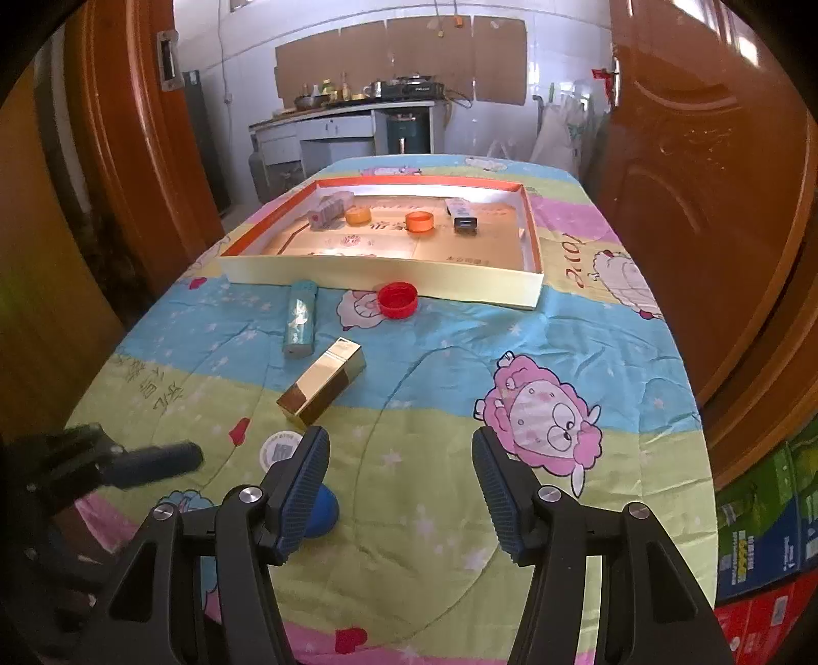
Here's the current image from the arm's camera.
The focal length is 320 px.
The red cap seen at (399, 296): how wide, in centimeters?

3 centimeters

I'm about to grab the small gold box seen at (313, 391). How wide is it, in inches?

1 inch

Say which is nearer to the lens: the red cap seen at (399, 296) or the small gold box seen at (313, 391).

The small gold box

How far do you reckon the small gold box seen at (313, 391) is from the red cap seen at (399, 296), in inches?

4 inches

